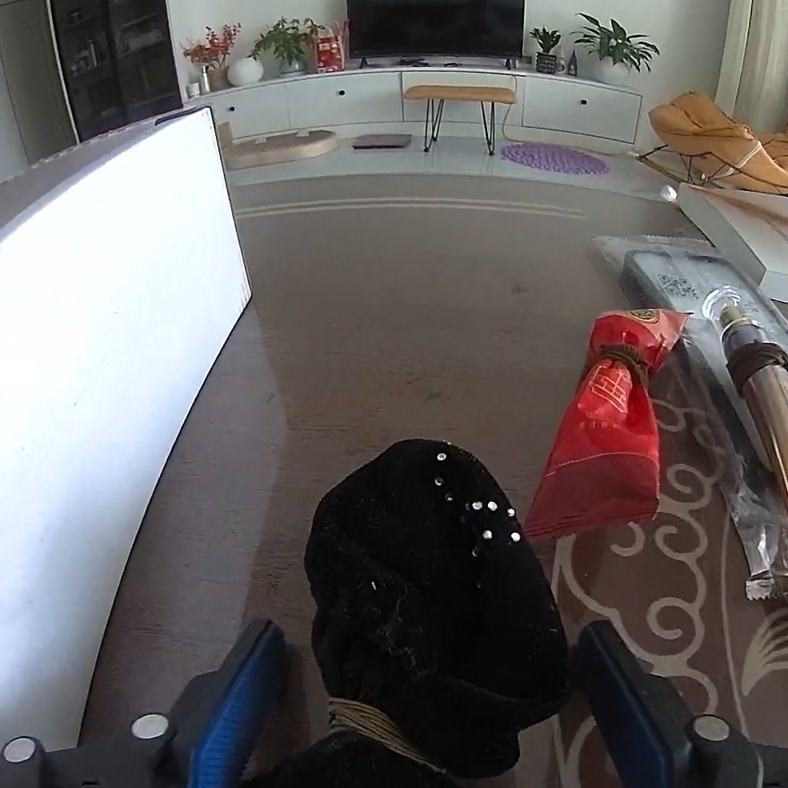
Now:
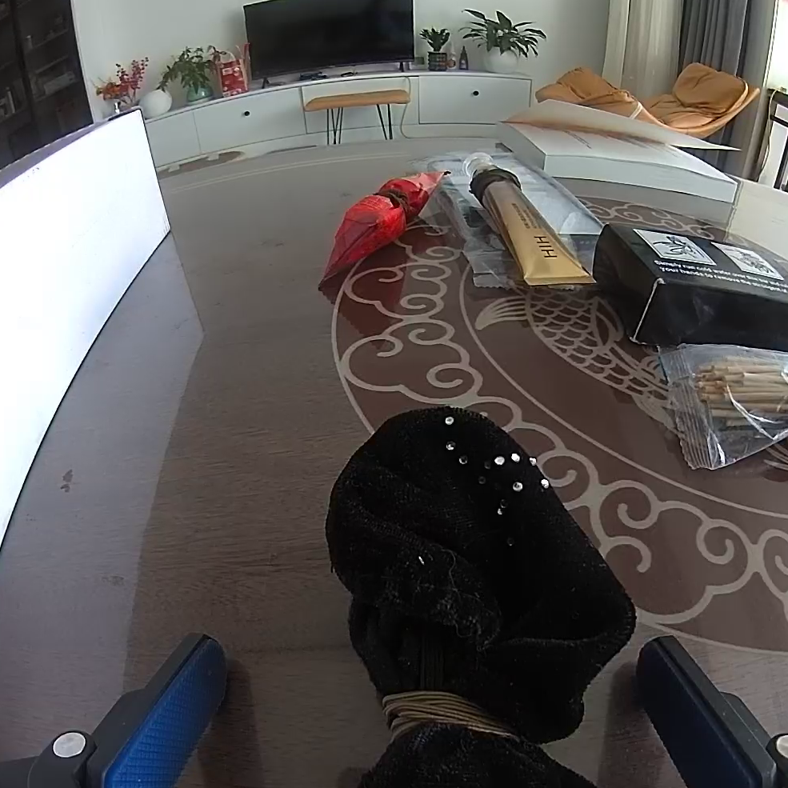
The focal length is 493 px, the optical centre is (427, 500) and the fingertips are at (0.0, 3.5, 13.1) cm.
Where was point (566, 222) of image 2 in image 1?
out of view
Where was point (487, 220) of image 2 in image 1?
[750, 433]
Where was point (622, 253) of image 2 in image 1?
out of view
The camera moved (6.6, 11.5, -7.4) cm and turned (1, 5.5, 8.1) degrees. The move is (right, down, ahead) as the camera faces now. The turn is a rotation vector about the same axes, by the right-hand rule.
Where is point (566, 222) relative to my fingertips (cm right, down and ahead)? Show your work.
In image 1: out of view, so can't triangulate
Depth ≈ 24.3 cm
Right of the camera ≈ 8.0 cm
Down from the camera ≈ -15.9 cm
From the fingertips = (right, down, depth) - fingertips = (8.0, -15.9, 24.3) - (0.0, 3.5, 13.1) = (8.0, -19.4, 11.2) cm
Would the fingertips close on that exact spot? no
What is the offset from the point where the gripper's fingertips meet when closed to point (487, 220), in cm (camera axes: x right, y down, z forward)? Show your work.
In image 1: (750, 433)
Lens distortion: too large to triangulate
Depth ≈ 23.7 cm
Right of the camera ≈ 3.3 cm
Down from the camera ≈ -15.3 cm
From the fingertips = (right, down, depth) - fingertips = (3.3, -15.3, 23.7) - (0.0, 3.5, 13.1) = (3.3, -18.8, 10.6) cm
Would the fingertips close on that exact spot? no
